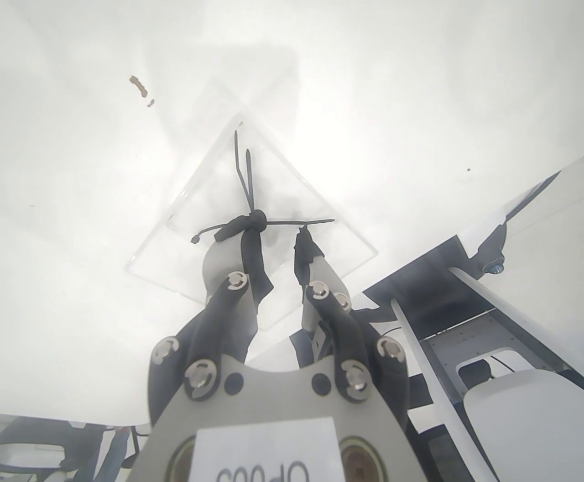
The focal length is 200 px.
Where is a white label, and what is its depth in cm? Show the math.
Location: (294, 451)
Edges: (194, 449), (338, 449)
Apparent size = 338 − 194 = 144 px
Real size ≈ 3.3 cm
Depth = focal length × real size ÷ apparent size = 200 × 3.3 ÷ 144 = 4.6 cm
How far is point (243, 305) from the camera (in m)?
0.087
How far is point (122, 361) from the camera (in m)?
0.227
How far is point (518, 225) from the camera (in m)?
1.039
